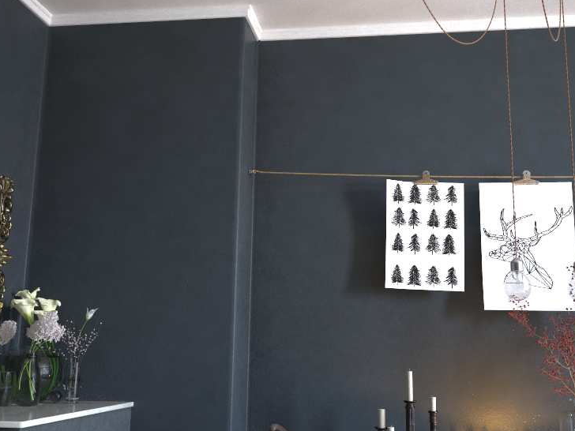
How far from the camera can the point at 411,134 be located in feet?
12.3

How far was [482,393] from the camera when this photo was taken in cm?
343

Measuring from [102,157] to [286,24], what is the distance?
4.06 feet

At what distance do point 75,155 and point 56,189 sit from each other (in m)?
0.20

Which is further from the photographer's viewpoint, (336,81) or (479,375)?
(336,81)

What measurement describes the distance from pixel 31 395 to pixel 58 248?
32.5 inches

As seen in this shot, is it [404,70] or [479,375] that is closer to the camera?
[479,375]

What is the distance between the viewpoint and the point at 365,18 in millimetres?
3795

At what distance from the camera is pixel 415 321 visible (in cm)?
355

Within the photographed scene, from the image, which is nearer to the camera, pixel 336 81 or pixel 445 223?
pixel 445 223

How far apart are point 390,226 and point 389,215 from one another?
5 cm

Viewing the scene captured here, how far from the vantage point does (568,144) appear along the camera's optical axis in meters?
3.59

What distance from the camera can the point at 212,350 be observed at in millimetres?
3396

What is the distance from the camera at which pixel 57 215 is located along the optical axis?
3.67 metres

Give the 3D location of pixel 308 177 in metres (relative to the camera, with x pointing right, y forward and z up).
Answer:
(0.11, 3.79, 0.21)

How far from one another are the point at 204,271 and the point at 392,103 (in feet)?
4.45

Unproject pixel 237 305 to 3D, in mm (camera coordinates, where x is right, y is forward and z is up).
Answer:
(-245, 3452, -439)

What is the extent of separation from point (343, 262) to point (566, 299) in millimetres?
1118

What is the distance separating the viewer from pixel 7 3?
350cm

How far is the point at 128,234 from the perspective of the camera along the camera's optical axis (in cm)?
358

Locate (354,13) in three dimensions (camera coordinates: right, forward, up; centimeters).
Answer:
(36, 375, 109)
